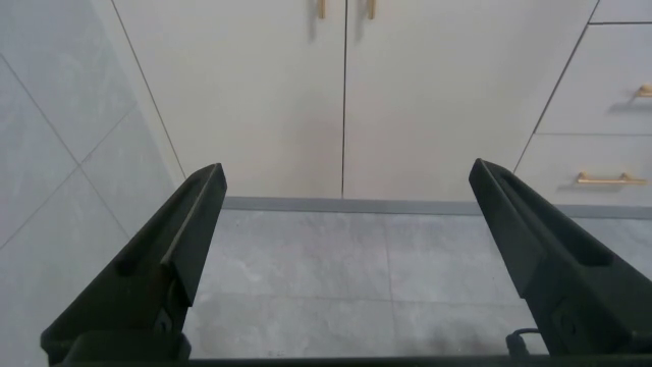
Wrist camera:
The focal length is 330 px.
**Pixel (321, 81) is how far from the camera? No need to be exact.**
Approx. 25 inches

**Does pixel (232, 32) or pixel (400, 189) sit farther from the camera?**
Pixel (400, 189)

**From where this photo was taken, how far away is pixel (506, 283)? No need to be exact.**
Approx. 32 inches

**Can you tell how far pixel (324, 144) is from the camera? No need to be exact.**
Approx. 30 inches

